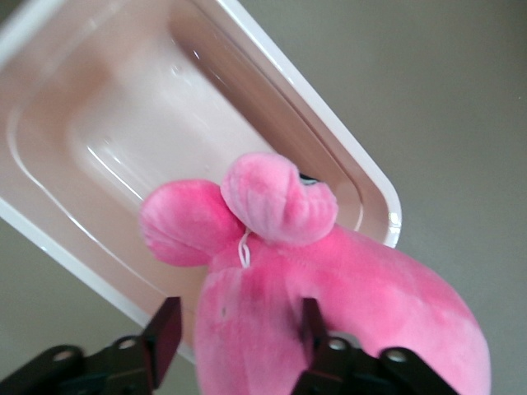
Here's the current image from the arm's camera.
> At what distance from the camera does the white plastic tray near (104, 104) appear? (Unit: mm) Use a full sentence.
The camera sees the white plastic tray near (104, 104) at a depth of 367 millimeters.
